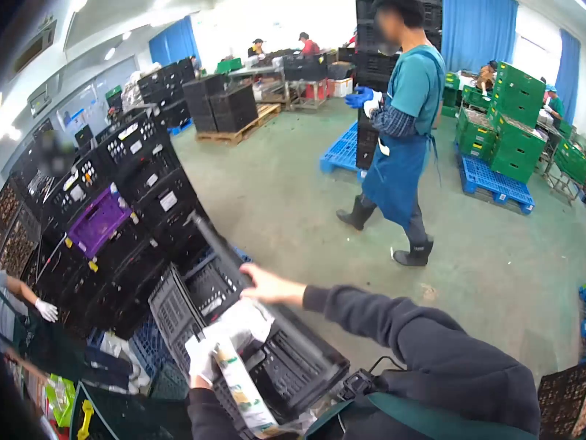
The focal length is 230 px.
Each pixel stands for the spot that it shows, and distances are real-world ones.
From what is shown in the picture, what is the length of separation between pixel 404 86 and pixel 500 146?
1.790 metres

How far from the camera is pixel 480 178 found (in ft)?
5.027

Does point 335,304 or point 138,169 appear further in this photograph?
point 138,169

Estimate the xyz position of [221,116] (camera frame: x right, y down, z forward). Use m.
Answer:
(-0.915, -1.277, 2.501)

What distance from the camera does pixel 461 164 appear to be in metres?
1.745

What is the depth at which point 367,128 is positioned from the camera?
1.623m

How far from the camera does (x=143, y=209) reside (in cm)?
104.1

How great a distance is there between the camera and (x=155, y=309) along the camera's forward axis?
0.621 m

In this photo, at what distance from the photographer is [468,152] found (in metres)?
1.690

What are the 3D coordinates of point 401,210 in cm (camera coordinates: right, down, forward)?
(56.2, -5.1, 107.1)

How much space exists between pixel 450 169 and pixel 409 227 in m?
1.355

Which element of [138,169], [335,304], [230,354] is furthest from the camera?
[138,169]

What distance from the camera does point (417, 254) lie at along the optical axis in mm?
1247

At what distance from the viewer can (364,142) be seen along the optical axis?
1.672 metres

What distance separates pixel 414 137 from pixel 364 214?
2.509ft

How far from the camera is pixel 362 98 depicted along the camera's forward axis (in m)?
0.991

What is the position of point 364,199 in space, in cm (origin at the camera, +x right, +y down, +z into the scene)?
(46.5, -13.7, 141.9)

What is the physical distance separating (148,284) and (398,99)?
1662 mm

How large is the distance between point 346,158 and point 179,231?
1532mm

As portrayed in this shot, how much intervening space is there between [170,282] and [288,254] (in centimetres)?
105.3

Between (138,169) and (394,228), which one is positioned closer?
(138,169)

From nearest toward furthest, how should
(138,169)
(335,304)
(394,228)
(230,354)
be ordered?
1. (335,304)
2. (230,354)
3. (138,169)
4. (394,228)
